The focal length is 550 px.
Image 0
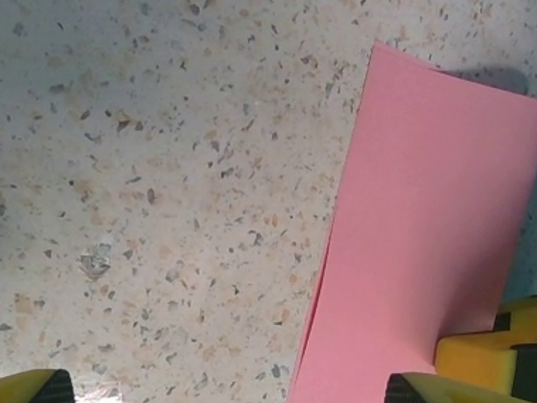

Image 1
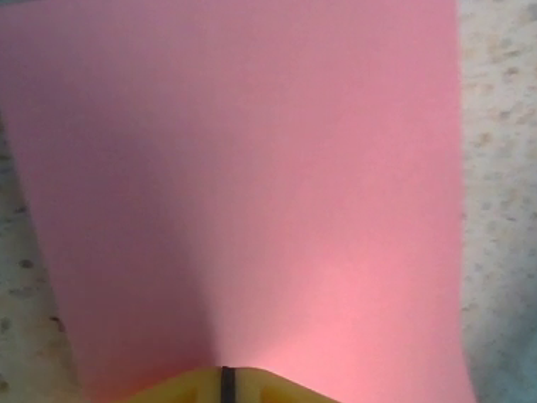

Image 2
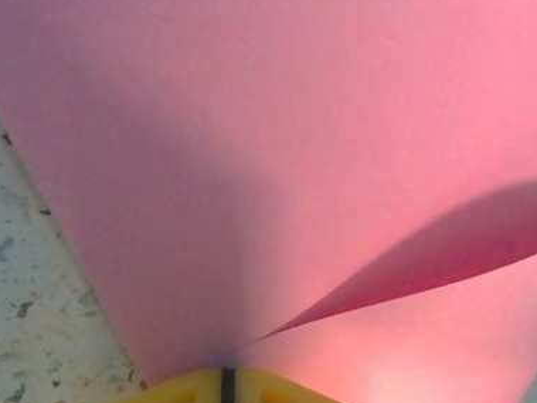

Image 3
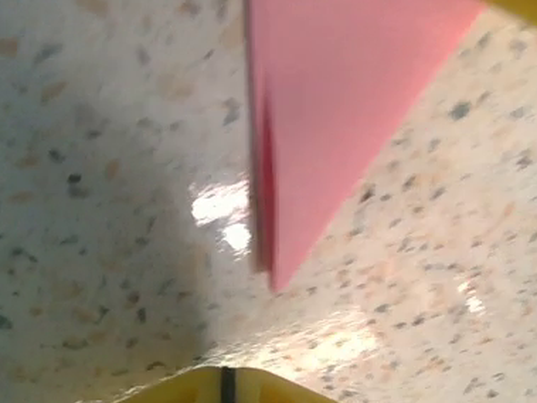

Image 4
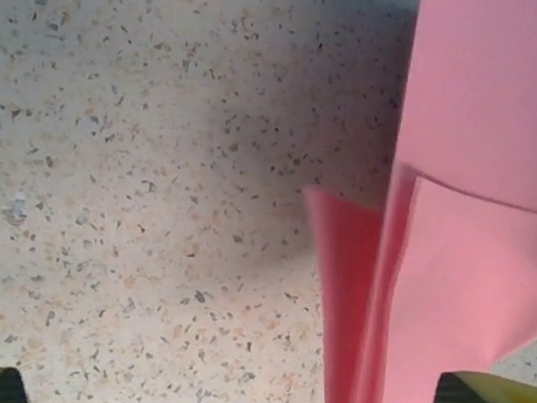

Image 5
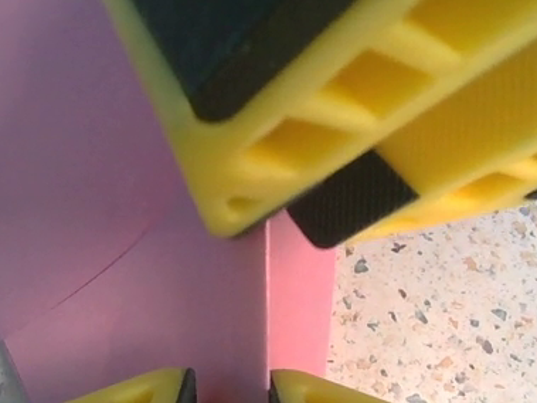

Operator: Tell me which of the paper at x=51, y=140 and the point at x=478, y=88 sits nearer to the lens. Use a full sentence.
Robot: Looking at the paper at x=51, y=140 and the point at x=478, y=88, the camera sits closer to the point at x=478, y=88.
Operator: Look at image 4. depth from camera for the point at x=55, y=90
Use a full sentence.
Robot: The point at x=55, y=90 sits 17.9 cm from the camera.
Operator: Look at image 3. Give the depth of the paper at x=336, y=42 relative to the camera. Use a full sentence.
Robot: In camera coordinates, the paper at x=336, y=42 has a depth of 8.4 cm.
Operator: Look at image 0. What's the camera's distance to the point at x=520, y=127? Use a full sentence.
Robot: From where the picture was taken, the point at x=520, y=127 is about 22.7 cm away.
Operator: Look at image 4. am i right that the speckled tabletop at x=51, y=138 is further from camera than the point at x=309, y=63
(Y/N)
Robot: N.
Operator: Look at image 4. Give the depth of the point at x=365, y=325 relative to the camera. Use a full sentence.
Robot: The point at x=365, y=325 appears at a camera distance of 16.8 cm.
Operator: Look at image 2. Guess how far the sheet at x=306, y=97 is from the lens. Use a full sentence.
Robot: The scene depth at the sheet at x=306, y=97 is 8.2 cm.
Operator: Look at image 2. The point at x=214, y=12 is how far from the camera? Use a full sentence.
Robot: The camera sees the point at x=214, y=12 at a depth of 7.2 cm.
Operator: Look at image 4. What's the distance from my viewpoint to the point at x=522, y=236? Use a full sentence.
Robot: The z-distance from the camera to the point at x=522, y=236 is 17.6 cm.
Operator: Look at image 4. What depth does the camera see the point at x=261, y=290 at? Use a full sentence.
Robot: The point at x=261, y=290 is at a depth of 21.9 cm.
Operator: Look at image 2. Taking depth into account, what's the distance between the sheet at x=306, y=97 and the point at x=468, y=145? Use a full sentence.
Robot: The actual distance between the sheet at x=306, y=97 and the point at x=468, y=145 is close to 3.2 cm.
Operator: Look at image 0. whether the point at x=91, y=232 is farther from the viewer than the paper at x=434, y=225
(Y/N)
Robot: N.
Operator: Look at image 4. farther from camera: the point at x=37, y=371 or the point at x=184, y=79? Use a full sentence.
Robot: As for the point at x=37, y=371 and the point at x=184, y=79, the farther away is the point at x=184, y=79.
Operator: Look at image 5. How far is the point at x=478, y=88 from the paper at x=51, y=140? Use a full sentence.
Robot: The paper at x=51, y=140 lies at a distance from the point at x=478, y=88 of about 10.5 cm.
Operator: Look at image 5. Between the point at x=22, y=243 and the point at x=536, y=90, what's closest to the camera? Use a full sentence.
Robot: Of the point at x=536, y=90 and the point at x=22, y=243, the one nearer the lens is the point at x=536, y=90.
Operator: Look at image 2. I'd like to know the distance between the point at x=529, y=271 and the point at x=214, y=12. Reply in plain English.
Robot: Straight-line distance, the point at x=529, y=271 to the point at x=214, y=12: 7.9 cm.
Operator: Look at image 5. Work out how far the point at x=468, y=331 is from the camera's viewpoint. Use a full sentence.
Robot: The estimated depth of the point at x=468, y=331 from the camera is 13.8 cm.
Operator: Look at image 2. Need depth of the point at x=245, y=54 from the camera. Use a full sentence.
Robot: Relative to the camera, the point at x=245, y=54 sits at a depth of 7.6 cm.
